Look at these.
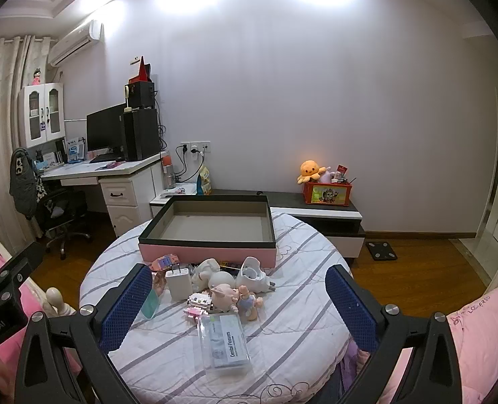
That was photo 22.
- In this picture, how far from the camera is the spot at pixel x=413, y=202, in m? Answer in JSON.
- {"value_m": 1.52}
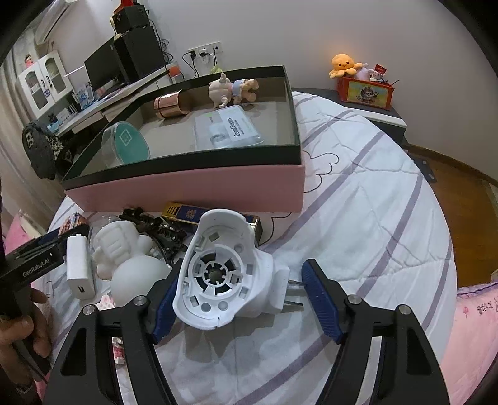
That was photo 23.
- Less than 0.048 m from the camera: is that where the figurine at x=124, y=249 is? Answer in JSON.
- {"value": false}
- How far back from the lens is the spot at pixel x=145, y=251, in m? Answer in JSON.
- {"value_m": 0.11}
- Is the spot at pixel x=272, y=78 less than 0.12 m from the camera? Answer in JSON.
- {"value": false}
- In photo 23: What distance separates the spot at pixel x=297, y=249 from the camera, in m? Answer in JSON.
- {"value_m": 0.13}
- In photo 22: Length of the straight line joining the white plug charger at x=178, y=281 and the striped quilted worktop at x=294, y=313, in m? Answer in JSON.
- {"value_m": 0.20}
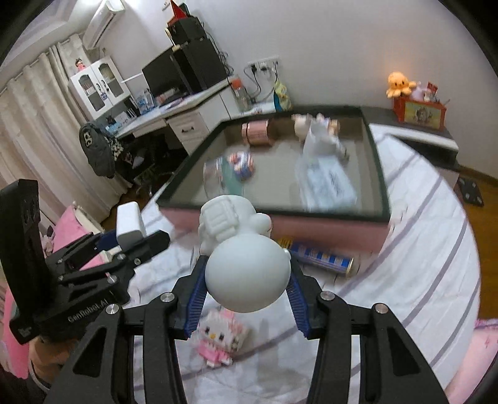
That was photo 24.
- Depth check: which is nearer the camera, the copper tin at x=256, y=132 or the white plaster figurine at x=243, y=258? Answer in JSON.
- {"value": "white plaster figurine"}
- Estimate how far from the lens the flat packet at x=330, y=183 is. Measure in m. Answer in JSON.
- {"value_m": 0.19}
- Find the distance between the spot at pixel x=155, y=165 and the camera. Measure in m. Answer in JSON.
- {"value_m": 1.76}
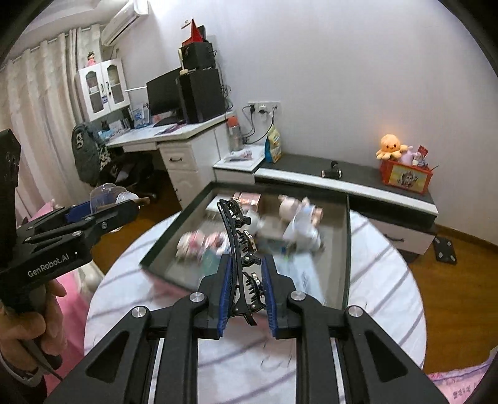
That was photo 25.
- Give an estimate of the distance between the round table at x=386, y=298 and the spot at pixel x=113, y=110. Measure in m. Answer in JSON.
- {"value_m": 2.65}
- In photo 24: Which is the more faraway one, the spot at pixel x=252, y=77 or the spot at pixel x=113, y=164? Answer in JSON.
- {"value": "spot at pixel x=113, y=164"}
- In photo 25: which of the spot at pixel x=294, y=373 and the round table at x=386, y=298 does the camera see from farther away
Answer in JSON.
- {"value": "round table at x=386, y=298"}
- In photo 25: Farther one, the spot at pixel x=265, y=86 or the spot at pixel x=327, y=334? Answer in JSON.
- {"value": "spot at pixel x=265, y=86"}
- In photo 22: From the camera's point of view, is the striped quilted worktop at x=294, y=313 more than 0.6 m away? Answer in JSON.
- {"value": false}
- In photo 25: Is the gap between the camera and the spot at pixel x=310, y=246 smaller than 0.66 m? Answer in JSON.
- {"value": true}
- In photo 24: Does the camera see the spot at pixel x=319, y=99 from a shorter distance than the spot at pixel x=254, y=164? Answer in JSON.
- {"value": false}
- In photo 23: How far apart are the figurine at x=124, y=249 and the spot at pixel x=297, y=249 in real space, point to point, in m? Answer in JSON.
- {"value_m": 0.11}
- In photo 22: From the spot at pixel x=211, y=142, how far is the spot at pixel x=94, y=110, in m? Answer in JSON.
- {"value_m": 1.32}
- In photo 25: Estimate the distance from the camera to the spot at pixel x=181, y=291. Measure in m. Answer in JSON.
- {"value_m": 0.22}
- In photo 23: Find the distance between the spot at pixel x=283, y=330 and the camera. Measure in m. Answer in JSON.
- {"value_m": 0.10}
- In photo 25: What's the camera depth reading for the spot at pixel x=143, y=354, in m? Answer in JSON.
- {"value_m": 0.05}
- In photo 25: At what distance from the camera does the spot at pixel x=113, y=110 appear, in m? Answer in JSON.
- {"value_m": 1.62}
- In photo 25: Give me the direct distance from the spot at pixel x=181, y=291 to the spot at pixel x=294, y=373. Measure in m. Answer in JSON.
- {"value_m": 0.18}
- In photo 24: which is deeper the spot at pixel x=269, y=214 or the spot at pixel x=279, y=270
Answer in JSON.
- {"value": "spot at pixel x=269, y=214"}
